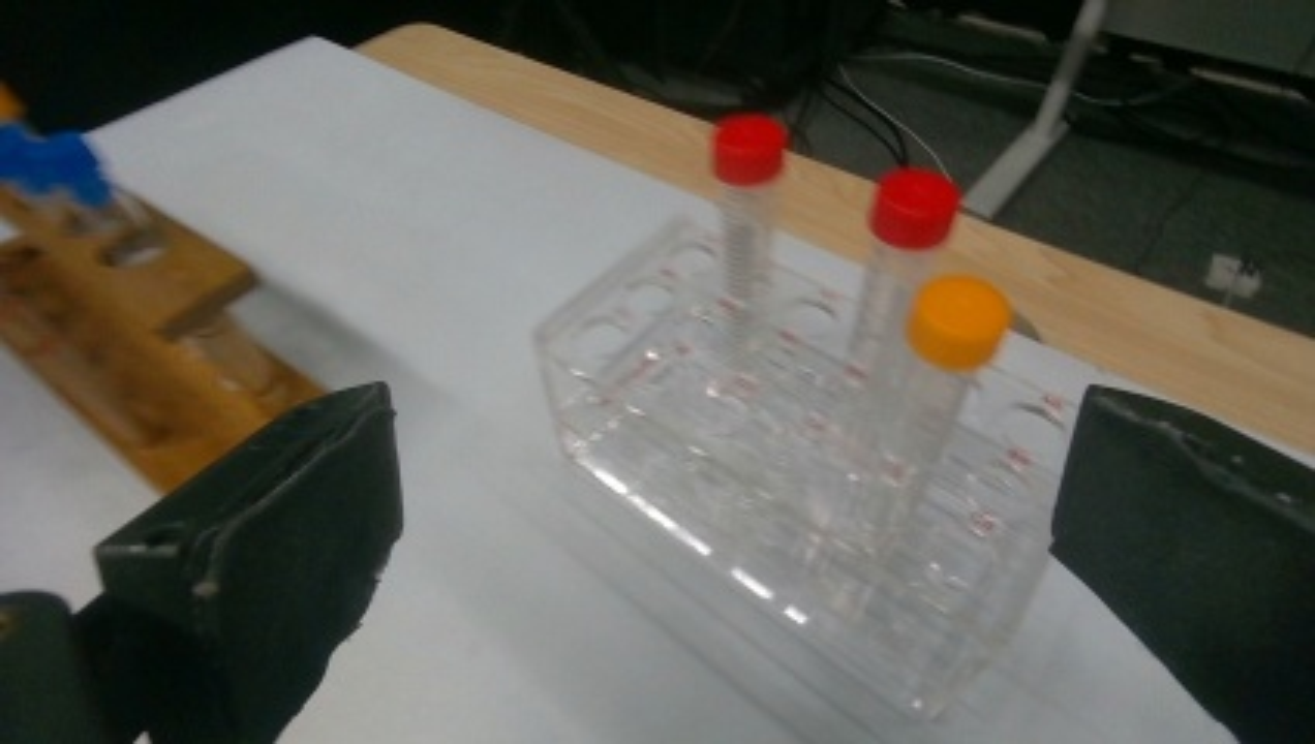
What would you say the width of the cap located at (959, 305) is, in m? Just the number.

0.019

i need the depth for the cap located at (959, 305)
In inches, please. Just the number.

5.8

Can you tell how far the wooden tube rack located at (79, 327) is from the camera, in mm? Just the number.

309

